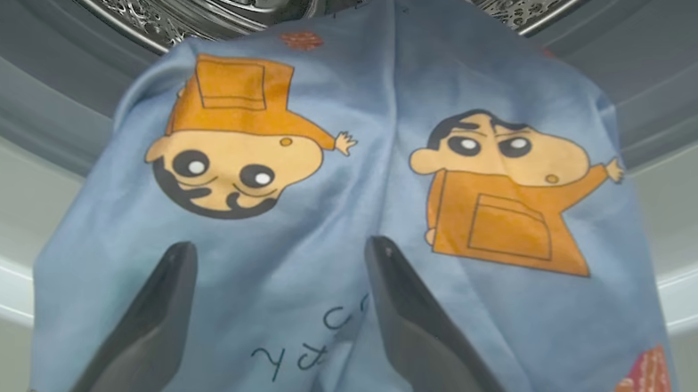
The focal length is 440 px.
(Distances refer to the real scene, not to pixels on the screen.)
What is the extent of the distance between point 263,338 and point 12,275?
12.9 cm

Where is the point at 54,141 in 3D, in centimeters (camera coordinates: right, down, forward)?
(-9.5, -1.8, 12.8)

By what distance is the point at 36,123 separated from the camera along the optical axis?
12.3 cm

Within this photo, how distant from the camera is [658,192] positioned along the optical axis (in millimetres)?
167

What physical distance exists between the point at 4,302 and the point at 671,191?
0.839 ft

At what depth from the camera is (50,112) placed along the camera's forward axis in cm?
12.2

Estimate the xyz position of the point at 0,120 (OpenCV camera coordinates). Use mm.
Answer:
(-108, -24, 119)

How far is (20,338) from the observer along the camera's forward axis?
171 millimetres

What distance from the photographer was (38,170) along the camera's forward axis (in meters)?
0.14

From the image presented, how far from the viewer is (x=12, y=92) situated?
0.378 ft

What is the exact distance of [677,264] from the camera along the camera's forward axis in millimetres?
195

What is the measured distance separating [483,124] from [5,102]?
14.0cm

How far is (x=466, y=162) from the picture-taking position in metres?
0.12

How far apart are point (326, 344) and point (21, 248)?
13.7 centimetres

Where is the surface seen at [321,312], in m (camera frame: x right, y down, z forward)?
(-0.007, 0.030, 0.114)

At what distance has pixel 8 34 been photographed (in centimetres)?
11.9
